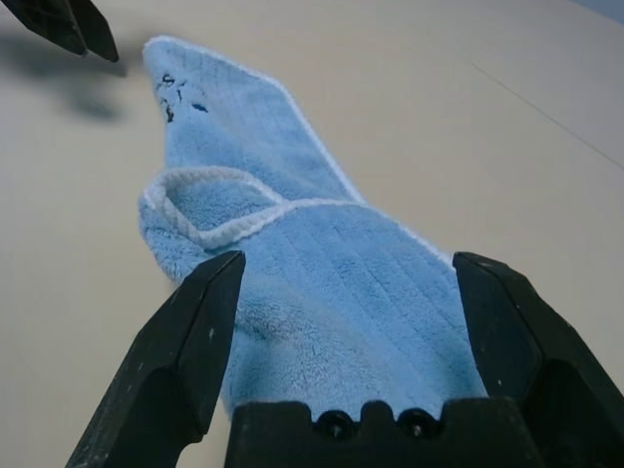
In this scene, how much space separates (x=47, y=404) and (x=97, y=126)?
0.188 metres

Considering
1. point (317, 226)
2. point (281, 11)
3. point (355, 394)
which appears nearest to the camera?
point (355, 394)

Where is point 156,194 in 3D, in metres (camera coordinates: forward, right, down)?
(0.163, -0.065, -0.017)

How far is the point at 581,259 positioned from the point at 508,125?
174mm

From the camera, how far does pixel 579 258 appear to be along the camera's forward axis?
0.264 meters

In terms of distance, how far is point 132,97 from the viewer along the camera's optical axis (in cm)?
29.8

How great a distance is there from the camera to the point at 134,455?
6.6cm

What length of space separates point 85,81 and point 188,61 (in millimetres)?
83

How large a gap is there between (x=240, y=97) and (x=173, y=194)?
15.5cm

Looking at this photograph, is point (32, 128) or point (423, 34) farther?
point (423, 34)

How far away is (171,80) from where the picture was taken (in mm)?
268

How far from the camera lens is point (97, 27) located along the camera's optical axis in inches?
11.70

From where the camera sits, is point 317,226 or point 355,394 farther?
point 317,226

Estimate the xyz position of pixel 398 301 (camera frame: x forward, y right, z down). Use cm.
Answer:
(17.0, 3.7, 2.9)

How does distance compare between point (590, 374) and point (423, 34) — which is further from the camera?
point (423, 34)

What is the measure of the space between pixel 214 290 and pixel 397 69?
0.400 meters

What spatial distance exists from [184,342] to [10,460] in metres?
0.109

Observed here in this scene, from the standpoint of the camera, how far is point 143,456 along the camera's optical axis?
6.8 centimetres

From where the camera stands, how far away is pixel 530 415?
0.082 metres

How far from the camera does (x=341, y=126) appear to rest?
319 millimetres

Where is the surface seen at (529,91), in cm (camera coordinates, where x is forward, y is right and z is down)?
(46.3, 25.5, -16.7)

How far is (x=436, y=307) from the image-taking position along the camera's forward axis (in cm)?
16.7

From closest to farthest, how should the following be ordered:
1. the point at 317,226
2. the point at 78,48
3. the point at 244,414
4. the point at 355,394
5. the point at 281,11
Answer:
1. the point at 244,414
2. the point at 355,394
3. the point at 317,226
4. the point at 78,48
5. the point at 281,11
